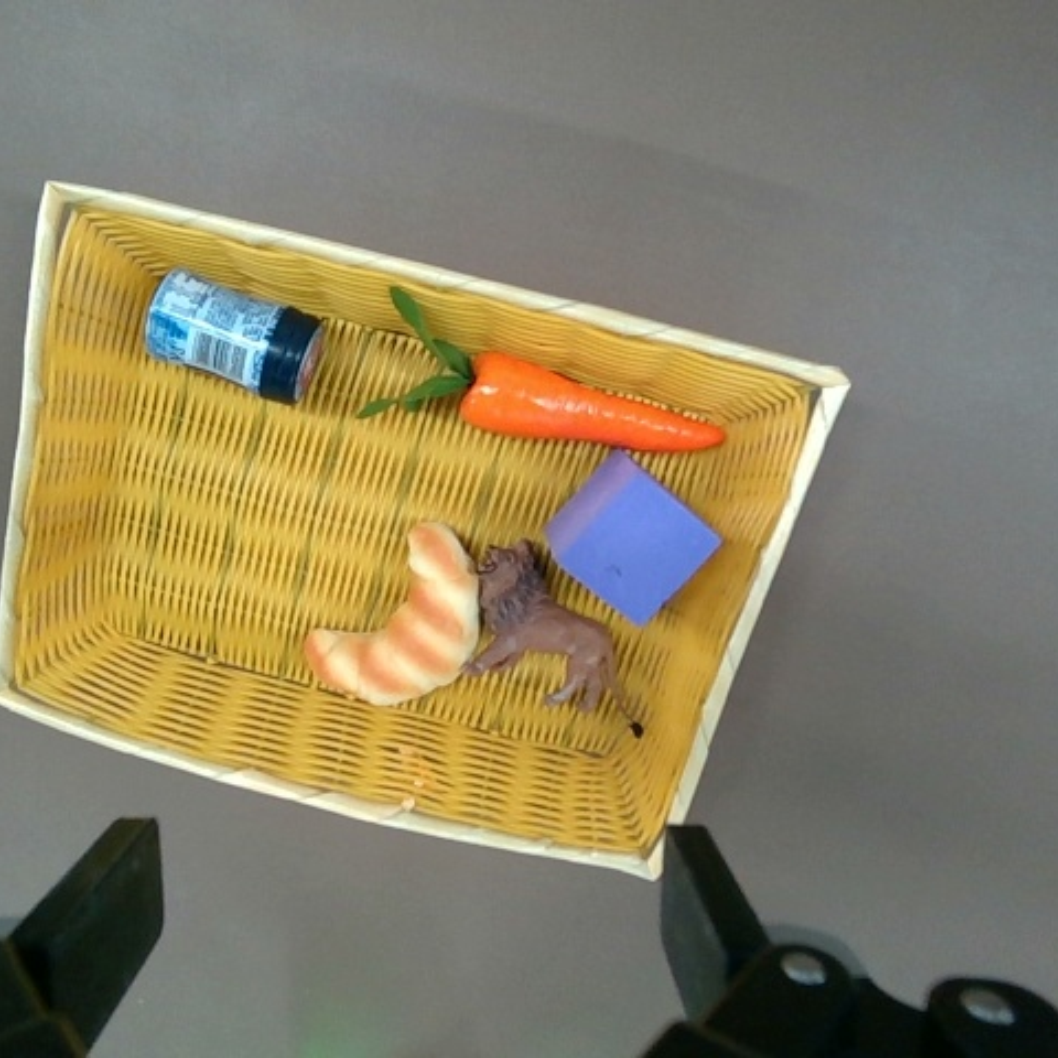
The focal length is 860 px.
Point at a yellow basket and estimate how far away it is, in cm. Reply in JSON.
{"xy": [199, 523], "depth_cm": 49.5}
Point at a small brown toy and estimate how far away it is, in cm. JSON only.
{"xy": [523, 618], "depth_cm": 47.1}
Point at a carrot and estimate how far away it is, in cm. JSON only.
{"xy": [519, 397], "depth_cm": 43.5}
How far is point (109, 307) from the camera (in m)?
0.439
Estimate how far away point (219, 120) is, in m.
0.443
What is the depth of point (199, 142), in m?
0.447
